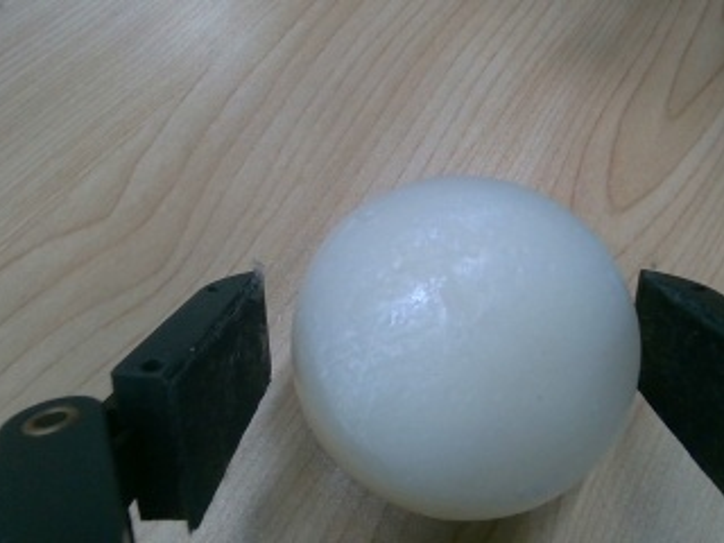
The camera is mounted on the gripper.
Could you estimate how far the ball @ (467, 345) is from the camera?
8.0 cm
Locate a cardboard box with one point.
I can't answer that: there isn't a cardboard box in the photo.
